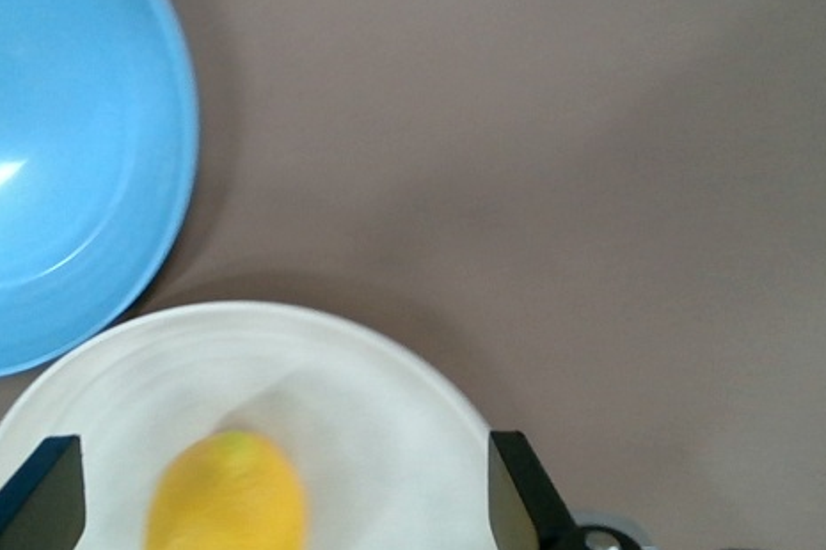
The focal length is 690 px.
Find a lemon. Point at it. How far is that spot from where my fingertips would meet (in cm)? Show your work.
Where the fingertips would meet: at (286, 444), depth ≈ 16.4 cm
Lemon: at (226, 533), depth ≈ 23.7 cm
Ahead = object depth - fingertip depth = 23.7 - 16.4 = 7.3 cm
Right of the fingertips ≈ -2.5 cm
Down from the fingertips ≈ 5.8 cm
Straight-line distance = √(ahead² + right² + down²) = √(7.3² + (-2.5)² + 5.8²) = 9.7 cm
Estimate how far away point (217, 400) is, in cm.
27.6
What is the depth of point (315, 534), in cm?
28.2
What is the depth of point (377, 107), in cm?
27.1
